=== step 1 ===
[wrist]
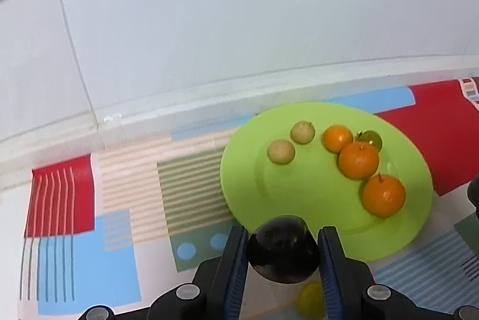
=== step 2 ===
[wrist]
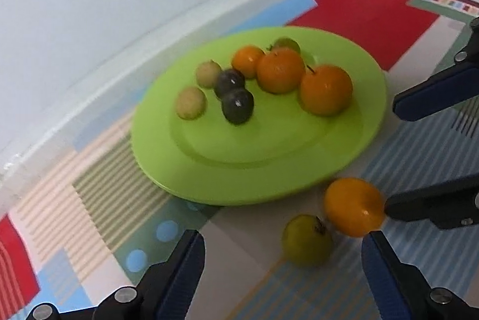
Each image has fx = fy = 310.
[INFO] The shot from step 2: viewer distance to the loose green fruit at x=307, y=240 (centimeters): 15.6
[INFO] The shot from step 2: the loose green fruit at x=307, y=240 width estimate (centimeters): 2.9
